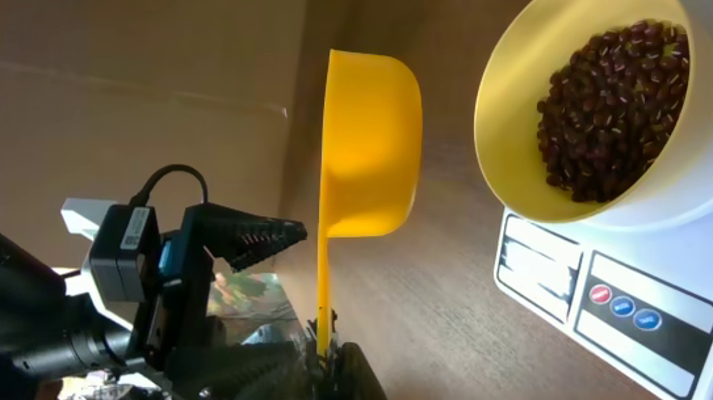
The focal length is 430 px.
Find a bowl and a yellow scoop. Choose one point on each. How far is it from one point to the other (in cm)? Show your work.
Bowl: pixel (598, 1), depth: about 21.2 cm
Yellow scoop: pixel (376, 165), depth: about 11.9 cm
Offset in the image plane: about 15.1 cm
Depth offset = 21.2 - 11.9 = 9.3 cm
Distance = sqrt(offset in the image plane^2 + depth offset^2) = sqrt(15.1^2 + 9.3^2) = 17.7 cm
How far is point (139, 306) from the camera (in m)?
0.251
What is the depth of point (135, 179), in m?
0.907
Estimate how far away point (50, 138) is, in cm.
83.3
